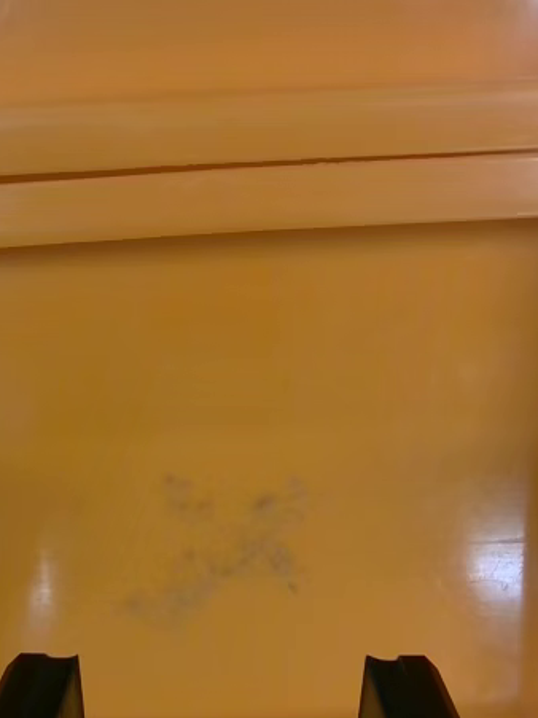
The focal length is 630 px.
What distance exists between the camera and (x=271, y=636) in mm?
272

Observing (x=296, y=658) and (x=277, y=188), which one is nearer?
(x=277, y=188)

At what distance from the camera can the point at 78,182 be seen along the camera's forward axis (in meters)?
0.147

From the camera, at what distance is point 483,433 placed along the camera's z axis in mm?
248

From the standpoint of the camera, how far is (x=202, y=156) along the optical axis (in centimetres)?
14.7

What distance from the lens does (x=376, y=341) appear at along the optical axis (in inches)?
9.19

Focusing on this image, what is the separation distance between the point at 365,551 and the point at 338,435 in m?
0.055

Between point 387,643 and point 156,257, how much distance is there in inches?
7.65

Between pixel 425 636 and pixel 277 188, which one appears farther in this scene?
pixel 425 636

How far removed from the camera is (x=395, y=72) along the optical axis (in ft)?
0.670

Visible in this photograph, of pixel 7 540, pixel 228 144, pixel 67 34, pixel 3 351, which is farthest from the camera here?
pixel 7 540

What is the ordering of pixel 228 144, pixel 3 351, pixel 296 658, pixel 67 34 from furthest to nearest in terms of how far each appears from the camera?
1. pixel 296 658
2. pixel 3 351
3. pixel 67 34
4. pixel 228 144

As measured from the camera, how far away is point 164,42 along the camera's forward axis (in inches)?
7.72

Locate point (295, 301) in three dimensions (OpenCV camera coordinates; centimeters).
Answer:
(0.9, -2.0, 22.7)

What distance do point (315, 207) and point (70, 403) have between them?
0.423ft

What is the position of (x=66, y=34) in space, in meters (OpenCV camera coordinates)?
(-0.064, -0.102, 0.193)

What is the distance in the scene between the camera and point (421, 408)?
9.57 inches

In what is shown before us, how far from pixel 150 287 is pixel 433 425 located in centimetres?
11.9

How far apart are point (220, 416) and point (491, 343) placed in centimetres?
10.4

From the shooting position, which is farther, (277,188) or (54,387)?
(54,387)

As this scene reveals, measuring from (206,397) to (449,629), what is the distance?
15.2 cm

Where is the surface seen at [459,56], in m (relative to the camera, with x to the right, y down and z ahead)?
(0.060, -0.096, 0.205)

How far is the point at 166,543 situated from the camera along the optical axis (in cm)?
25.4
